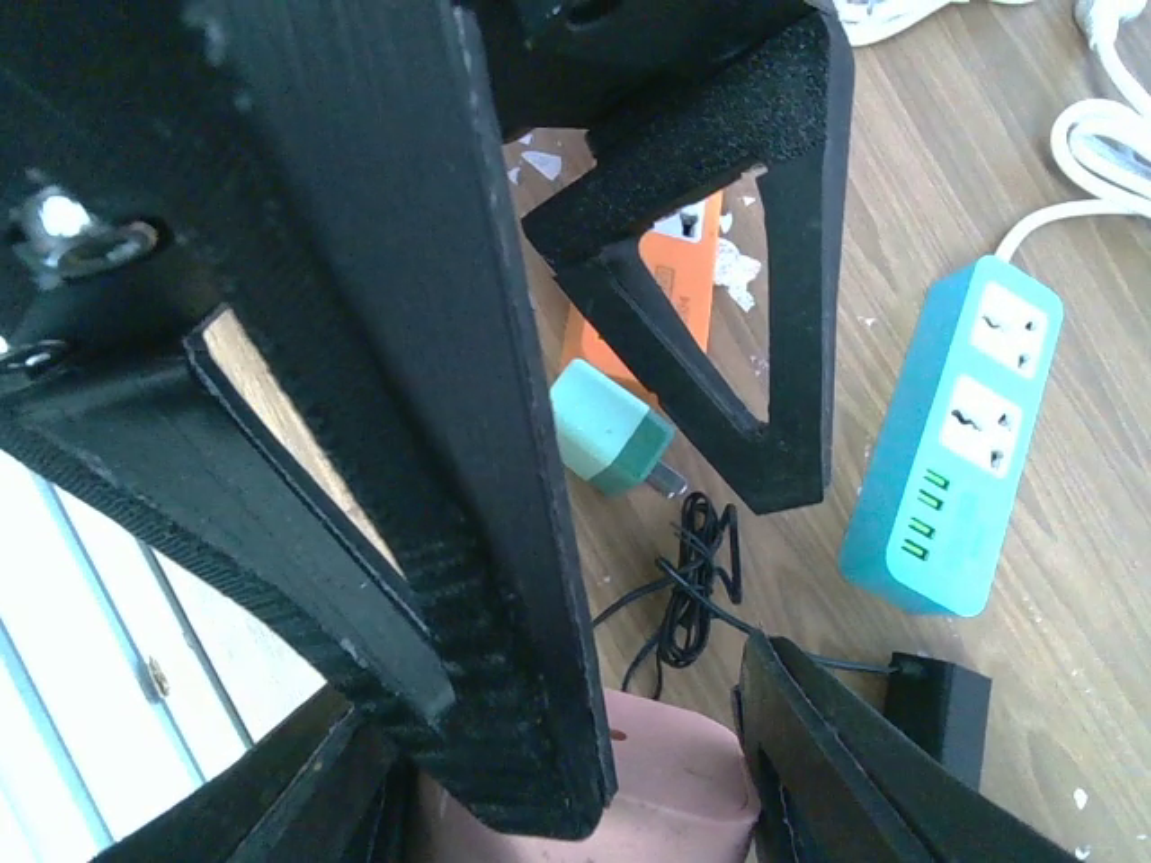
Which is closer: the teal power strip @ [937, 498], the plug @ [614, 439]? the plug
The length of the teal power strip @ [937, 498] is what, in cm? 16.2 centimeters
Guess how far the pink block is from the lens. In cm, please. 7.9 centimeters
